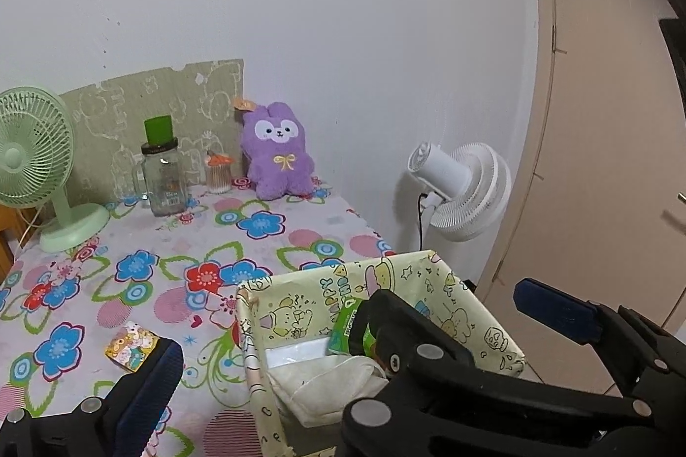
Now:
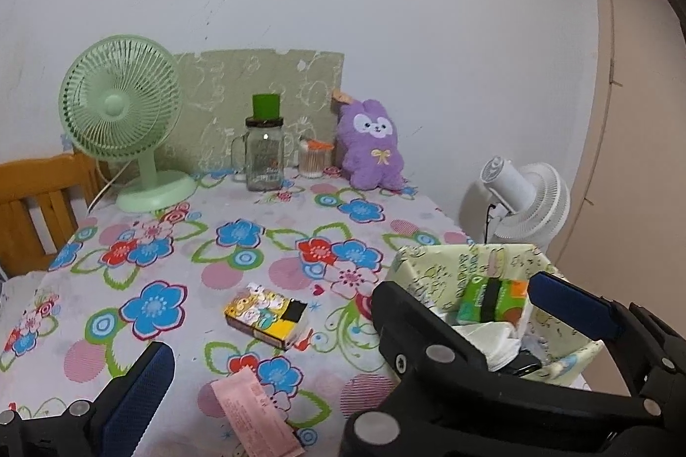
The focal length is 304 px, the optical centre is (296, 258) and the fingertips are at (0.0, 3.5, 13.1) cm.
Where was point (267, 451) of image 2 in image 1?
out of view
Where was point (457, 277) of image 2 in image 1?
[325, 302]
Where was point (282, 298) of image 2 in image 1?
[152, 336]
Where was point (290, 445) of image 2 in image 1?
out of view
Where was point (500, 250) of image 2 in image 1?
[380, 264]
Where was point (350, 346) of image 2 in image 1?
[218, 381]
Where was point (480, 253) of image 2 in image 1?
[349, 273]
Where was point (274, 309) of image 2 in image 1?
[144, 348]
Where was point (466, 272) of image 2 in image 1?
[336, 295]
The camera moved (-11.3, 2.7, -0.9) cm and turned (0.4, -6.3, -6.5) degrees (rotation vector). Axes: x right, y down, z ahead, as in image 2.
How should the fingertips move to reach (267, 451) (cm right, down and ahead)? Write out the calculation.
Same point in image 1: out of view, so can't triangulate
Estimated depth ≈ 19.7 cm
Right of the camera ≈ -2.2 cm
Down from the camera ≈ 14.7 cm
Offset = (right, down, depth) - fingertips = (-2.2, 14.7, 19.7) - (0.0, 3.5, 13.1) = (-2.2, 11.2, 6.6) cm
Is that point where the fingertips would close? no
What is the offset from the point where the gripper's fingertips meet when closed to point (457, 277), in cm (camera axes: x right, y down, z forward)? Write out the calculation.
Same point in image 1: (325, 302)
Lens distortion: too large to triangulate
Estimated depth ≈ 27.8 cm
Right of the camera ≈ 16.4 cm
Down from the camera ≈ 1.9 cm
Offset = (right, down, depth) - fingertips = (16.4, 1.9, 27.8) - (0.0, 3.5, 13.1) = (16.4, -1.6, 14.7) cm
Is that point where the fingertips would close? no
